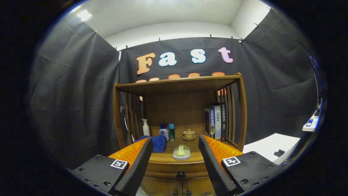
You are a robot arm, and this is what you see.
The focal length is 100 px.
Check if the blue cloth at (157, 143) is closer to camera than the countertop at (167, 156).
Answer: no
Measure the saucer at (189, 139) to the scrub brush at (181, 152), straight line. Use inches. Tell me briefly.
Answer: About 9.8 inches, straight-line.
How far is the scrub brush at (181, 152) from where the picture was taken, in inches? Answer in a sentence.
Answer: It's 15.2 inches away.
